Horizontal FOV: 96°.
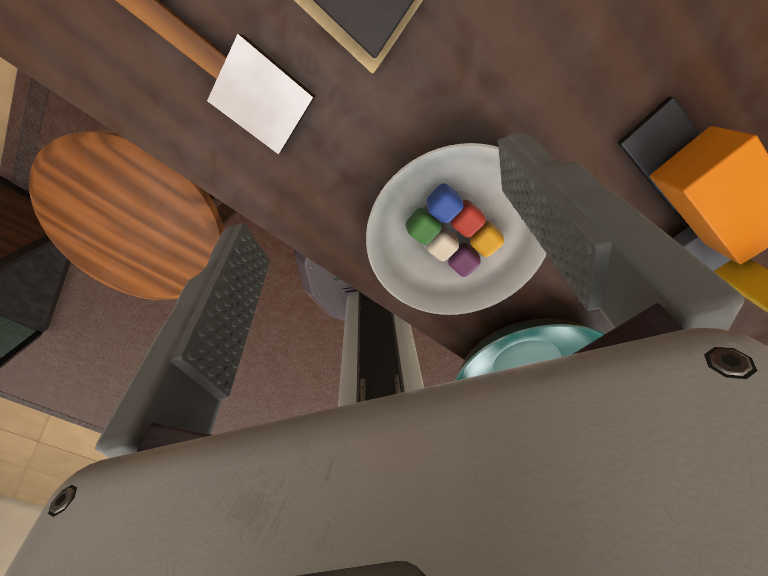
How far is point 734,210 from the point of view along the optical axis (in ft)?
0.940

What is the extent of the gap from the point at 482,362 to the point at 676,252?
1.397ft

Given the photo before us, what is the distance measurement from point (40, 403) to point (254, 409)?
1.248m

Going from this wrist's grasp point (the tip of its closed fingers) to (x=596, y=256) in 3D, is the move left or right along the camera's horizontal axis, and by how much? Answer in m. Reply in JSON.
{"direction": "right", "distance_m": 0.053}

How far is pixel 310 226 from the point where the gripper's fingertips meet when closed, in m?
0.248

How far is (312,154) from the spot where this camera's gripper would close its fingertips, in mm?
225

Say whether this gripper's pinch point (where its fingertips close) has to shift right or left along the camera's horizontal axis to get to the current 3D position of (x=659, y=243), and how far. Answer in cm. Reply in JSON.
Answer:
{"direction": "right", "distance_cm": 6.1}

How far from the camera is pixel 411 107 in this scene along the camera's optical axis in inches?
12.25

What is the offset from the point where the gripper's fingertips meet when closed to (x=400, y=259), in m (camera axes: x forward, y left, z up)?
(0.238, -0.023, -0.002)

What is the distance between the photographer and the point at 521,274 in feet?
1.189

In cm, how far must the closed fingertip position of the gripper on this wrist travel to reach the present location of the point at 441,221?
20.6

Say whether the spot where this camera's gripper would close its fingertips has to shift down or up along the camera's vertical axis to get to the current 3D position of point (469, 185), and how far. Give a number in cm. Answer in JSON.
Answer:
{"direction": "up", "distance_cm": 6.8}

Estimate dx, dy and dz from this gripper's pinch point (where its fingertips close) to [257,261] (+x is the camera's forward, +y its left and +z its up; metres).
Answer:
(0.003, 0.049, -0.022)

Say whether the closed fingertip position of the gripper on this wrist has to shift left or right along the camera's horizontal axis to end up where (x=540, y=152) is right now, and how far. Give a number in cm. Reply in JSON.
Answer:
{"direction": "right", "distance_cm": 5.5}

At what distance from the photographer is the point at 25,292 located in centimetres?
152.4

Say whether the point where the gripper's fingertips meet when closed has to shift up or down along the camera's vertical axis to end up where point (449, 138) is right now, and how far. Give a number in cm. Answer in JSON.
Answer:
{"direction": "up", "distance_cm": 10.8}

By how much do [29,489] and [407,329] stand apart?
350.7 cm

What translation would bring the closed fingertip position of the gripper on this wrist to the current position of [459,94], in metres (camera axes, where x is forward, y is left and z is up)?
(0.163, -0.072, 0.138)

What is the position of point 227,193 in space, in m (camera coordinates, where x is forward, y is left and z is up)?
(0.357, 0.162, 0.098)

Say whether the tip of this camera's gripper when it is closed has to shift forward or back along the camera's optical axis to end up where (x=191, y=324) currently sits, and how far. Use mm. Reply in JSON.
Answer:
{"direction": "back", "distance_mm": 41}
